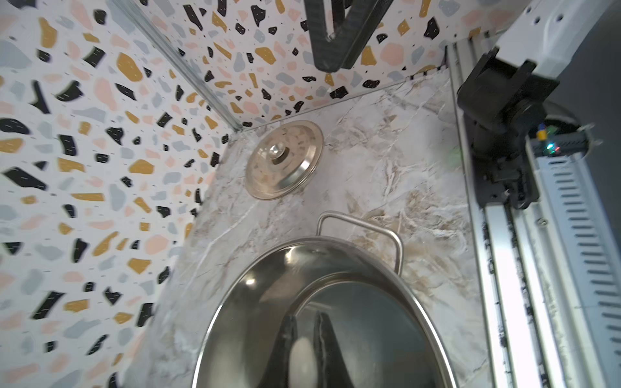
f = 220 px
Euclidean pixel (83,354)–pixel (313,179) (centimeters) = 63.3
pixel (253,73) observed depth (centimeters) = 67.9
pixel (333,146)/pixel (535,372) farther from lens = pixel (333,146)
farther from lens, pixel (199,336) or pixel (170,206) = pixel (170,206)
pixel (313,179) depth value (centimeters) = 52.8
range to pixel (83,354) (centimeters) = 48.1
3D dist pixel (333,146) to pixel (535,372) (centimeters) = 47.5
